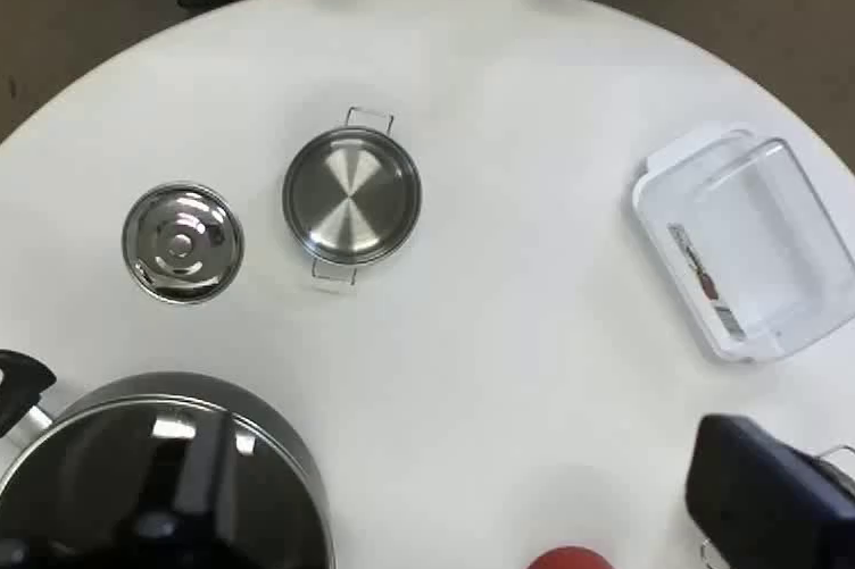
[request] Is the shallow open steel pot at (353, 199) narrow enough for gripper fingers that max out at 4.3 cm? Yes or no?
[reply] no
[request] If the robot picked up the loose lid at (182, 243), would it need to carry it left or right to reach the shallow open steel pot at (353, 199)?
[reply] right
